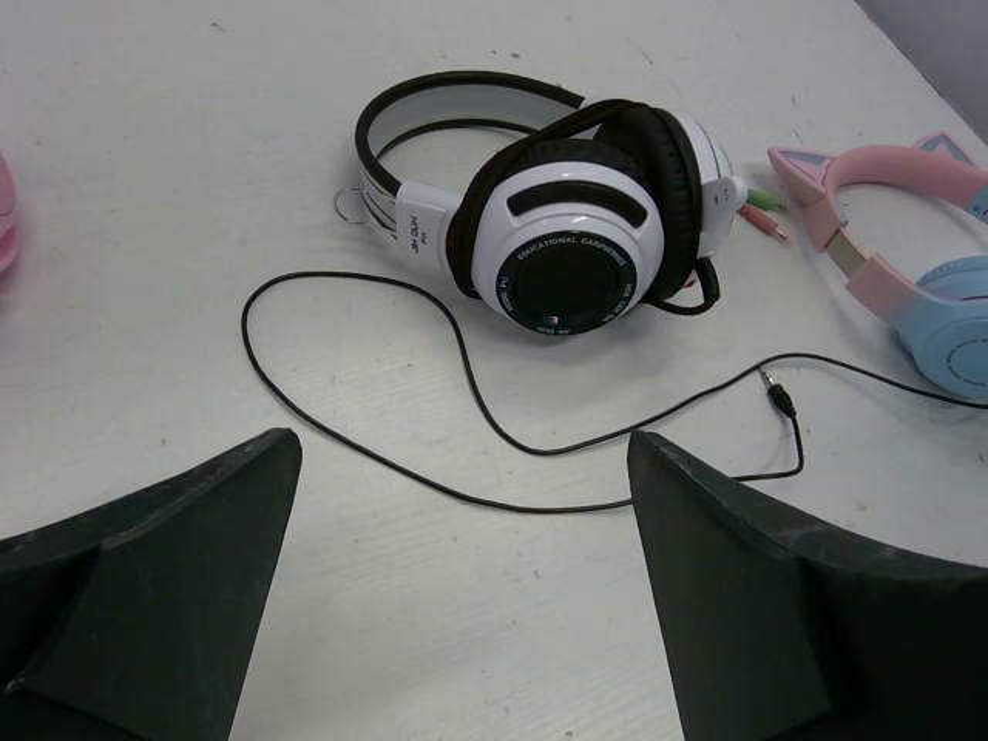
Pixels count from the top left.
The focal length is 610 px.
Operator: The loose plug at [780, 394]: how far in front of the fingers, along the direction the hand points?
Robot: Approximately 13.0cm.
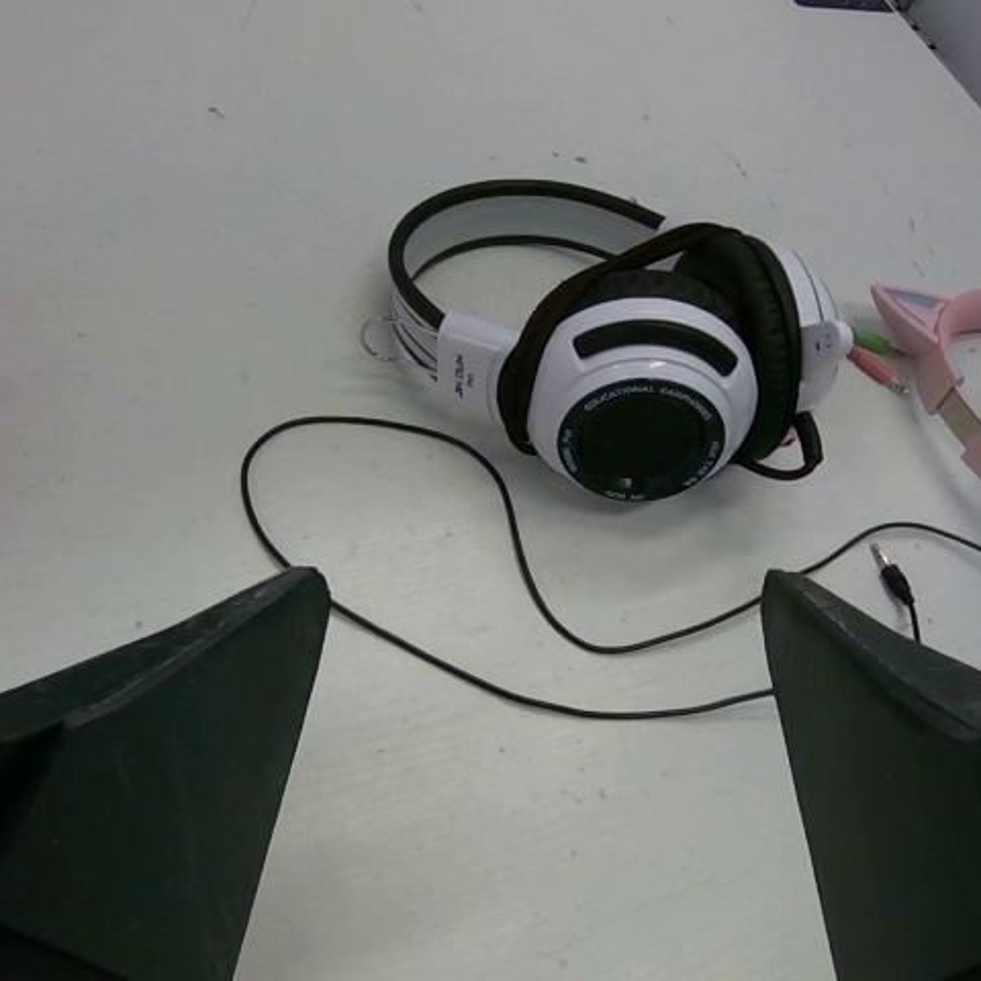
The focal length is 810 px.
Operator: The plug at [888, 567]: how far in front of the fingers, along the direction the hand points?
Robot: Approximately 13.6cm.
